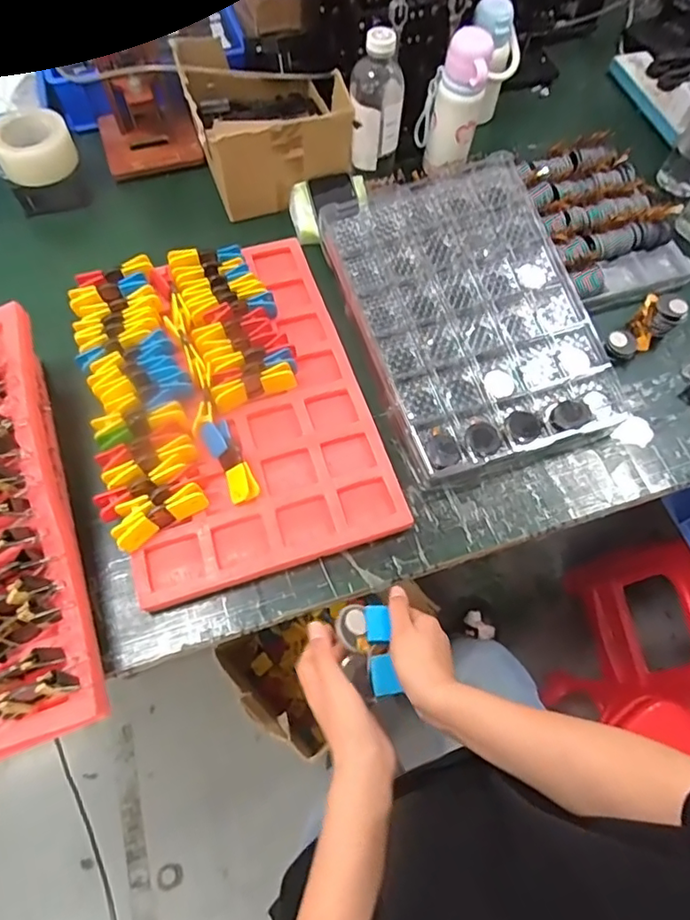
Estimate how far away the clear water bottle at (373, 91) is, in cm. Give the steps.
Edge pixels: (377, 25), (377, 173)
Actual span ≈ 22.3 cm
Span in pixels = 173 - 25 = 148 px
Focal length ≈ 550 px
Distance = focal length * actual span / span in pixels = 550 * 22.3 / 148 = 82.9 cm
